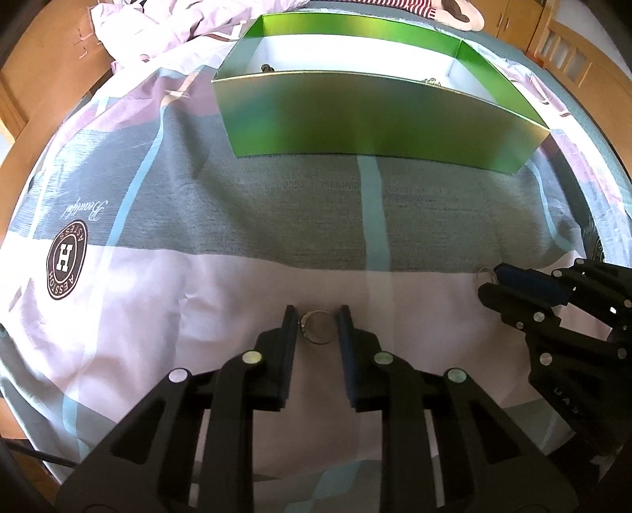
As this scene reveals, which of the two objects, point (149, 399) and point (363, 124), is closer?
point (149, 399)

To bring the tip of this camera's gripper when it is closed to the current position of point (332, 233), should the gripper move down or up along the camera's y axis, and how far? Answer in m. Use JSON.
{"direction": "up", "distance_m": 0.046}

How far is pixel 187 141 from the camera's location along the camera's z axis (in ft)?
0.57

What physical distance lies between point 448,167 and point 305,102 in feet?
0.43

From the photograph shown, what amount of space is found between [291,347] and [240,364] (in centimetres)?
2.5

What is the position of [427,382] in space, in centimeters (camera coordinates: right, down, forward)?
(3.8, 4.4, 6.7)

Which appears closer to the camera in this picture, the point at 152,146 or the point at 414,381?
the point at 414,381

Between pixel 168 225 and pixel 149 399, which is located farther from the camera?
pixel 168 225

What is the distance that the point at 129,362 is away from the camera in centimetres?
11.0

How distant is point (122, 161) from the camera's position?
0.18 metres

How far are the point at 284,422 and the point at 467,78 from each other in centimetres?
40.5

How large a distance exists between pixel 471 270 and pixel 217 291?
0.16 m

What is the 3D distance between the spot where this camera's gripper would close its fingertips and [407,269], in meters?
0.06

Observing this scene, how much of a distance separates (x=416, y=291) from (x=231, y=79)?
167mm

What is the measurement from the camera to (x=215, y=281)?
13.5 cm

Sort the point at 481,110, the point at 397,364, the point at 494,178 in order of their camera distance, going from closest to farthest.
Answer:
the point at 397,364 → the point at 481,110 → the point at 494,178

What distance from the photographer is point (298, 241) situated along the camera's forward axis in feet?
0.48

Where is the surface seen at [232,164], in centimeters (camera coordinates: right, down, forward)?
(-6.4, -6.7, 17.0)

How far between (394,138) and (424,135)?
2.3cm

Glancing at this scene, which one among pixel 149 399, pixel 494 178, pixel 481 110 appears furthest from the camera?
pixel 494 178

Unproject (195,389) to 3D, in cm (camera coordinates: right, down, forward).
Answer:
(-4.0, 4.5, 6.3)

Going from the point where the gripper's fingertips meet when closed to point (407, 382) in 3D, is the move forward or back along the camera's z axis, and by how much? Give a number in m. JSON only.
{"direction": "back", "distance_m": 0.067}

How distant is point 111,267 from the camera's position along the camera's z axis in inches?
5.32

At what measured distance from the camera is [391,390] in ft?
0.20

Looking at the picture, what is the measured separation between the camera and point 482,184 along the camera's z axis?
17.2 centimetres

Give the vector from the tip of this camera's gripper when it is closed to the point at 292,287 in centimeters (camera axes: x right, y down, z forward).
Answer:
(-1.3, -1.4, 0.5)

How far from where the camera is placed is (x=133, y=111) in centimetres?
20.7
